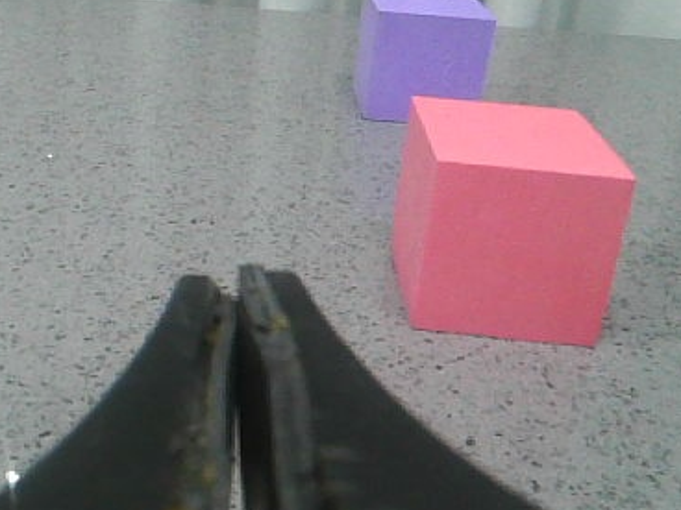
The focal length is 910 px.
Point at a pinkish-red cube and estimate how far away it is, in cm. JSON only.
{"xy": [513, 196], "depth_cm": 27.6}
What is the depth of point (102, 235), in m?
0.339
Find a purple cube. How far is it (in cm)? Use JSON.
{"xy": [426, 39], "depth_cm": 46.6}
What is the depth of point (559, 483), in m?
0.234
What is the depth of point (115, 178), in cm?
38.7
